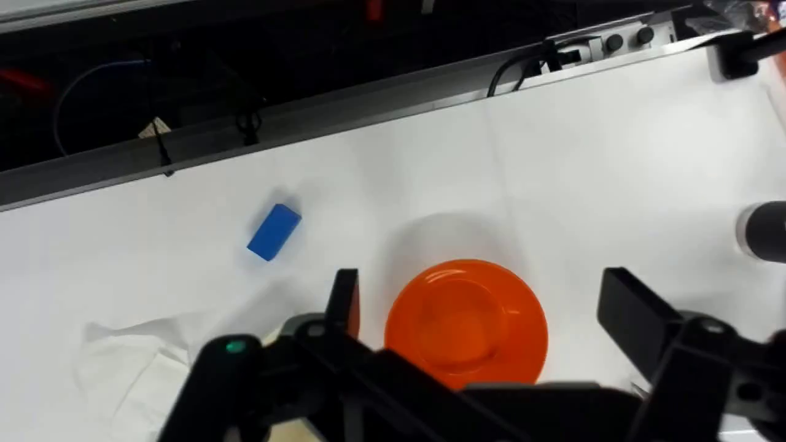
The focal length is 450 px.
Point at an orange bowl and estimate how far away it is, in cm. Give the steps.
Position in the image: (467, 322)
Opposite edges: (384, 331), (544, 316)
Apparent size = √((544 − 384)² + (331 − 316)²) = 161 px
True size ≈ 17.5 cm
Depth = focal length × true size / apparent size = 450 × 17.5 / 161 = 48.9 cm
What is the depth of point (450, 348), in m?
0.538
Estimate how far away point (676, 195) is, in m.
0.538
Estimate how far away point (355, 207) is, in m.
0.534
